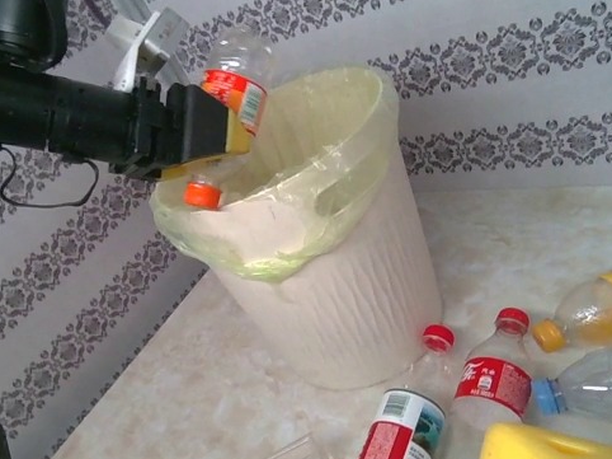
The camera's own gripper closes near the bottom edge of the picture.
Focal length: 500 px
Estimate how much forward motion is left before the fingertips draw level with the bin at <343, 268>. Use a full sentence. Looking down the gripper's axis, the fingertips are behind the bin at <343, 268> by 35.5 centimetres.
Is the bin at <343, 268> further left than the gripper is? Nope
